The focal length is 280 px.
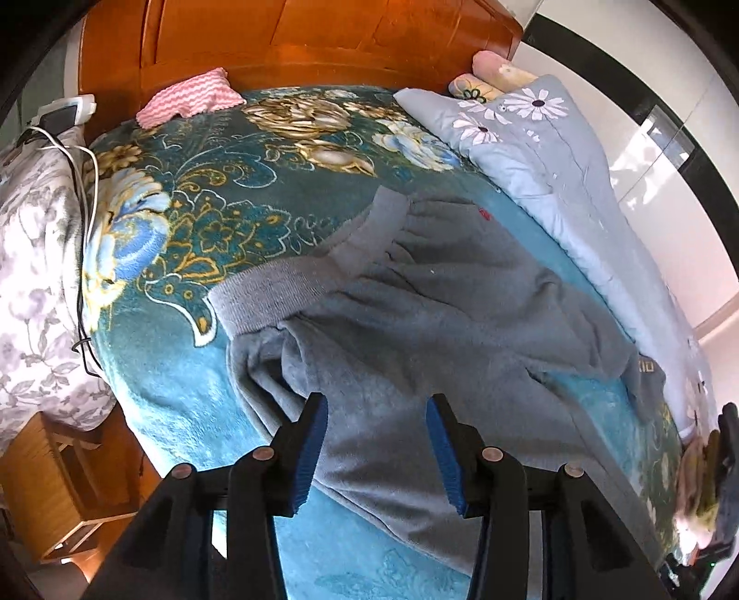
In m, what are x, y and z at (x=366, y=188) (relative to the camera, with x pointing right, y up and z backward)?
(-0.010, 0.174, -0.339)

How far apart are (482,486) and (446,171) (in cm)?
51.4

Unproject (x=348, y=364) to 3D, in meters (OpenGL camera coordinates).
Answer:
(-0.015, -0.026, -0.167)

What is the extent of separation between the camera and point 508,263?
0.31 meters

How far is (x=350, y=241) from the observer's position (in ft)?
0.84

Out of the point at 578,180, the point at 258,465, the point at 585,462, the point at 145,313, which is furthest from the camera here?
the point at 578,180

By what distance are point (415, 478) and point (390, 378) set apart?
2.75 inches

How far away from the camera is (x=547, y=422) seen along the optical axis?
0.23 m

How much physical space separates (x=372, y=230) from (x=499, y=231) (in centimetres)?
17.8

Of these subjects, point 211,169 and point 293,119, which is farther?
point 293,119

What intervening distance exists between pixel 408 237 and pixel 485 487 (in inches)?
9.55

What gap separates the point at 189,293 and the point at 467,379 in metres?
0.24

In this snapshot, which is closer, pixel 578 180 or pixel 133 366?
pixel 133 366

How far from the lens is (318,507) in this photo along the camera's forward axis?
5.96 inches

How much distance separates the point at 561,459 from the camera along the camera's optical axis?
0.21 metres

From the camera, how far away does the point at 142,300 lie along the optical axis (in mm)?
173

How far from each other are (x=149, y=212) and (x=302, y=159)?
0.21 metres

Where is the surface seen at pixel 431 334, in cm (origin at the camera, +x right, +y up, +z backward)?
(4.6, -1.0, -22.3)

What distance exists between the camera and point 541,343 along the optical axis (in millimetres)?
269

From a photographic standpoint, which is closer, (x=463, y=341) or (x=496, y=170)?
(x=463, y=341)

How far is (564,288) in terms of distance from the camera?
0.32 metres

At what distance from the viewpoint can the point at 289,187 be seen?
0.29 m

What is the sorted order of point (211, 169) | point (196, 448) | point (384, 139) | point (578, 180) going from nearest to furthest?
point (196, 448) < point (211, 169) < point (384, 139) < point (578, 180)
